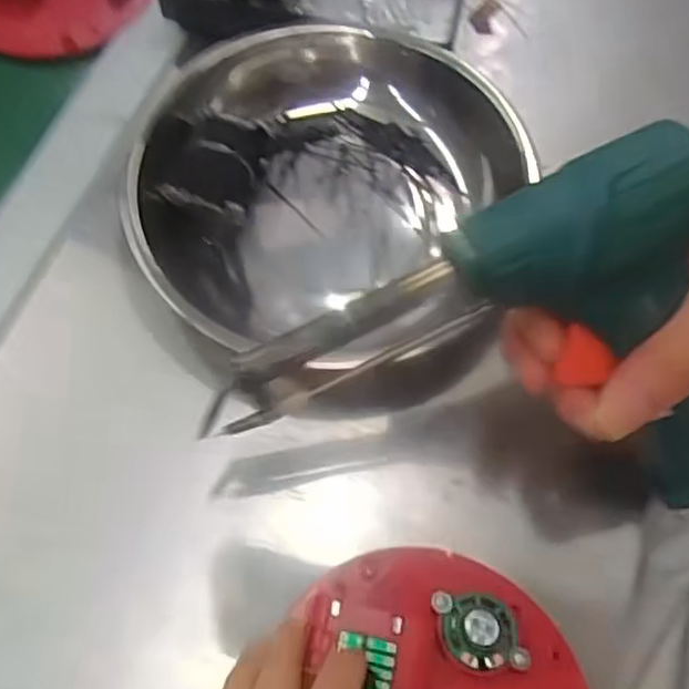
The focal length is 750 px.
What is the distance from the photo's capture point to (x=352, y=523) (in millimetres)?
405

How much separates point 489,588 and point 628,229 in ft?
0.508

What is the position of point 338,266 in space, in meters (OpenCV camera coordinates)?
(-0.003, -0.039, 0.368)

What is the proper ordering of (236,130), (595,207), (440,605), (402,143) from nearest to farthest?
(595,207), (440,605), (236,130), (402,143)

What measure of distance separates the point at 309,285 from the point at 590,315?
5.79 inches

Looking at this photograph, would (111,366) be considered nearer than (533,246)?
No

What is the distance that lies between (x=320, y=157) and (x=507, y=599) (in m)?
0.230

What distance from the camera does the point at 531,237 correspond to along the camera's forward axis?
0.250 m

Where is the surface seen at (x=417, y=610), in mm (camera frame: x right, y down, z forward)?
(28, 105, 298)

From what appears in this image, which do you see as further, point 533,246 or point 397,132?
point 397,132

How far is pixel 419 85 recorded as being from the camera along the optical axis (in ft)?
1.212

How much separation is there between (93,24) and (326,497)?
0.982 feet

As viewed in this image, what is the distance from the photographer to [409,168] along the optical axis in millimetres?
391

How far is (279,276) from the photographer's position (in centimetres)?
36.5

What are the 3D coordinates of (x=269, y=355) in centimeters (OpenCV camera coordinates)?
(-2.6, 0.4, 25.7)

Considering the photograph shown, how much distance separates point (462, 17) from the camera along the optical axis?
1.427ft

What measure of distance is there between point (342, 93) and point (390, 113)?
0.027 metres

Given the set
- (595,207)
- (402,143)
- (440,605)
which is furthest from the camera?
(402,143)

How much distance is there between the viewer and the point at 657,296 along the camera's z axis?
26.2 cm

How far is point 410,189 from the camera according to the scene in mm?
383

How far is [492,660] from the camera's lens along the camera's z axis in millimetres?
288

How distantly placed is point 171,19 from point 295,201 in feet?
0.449
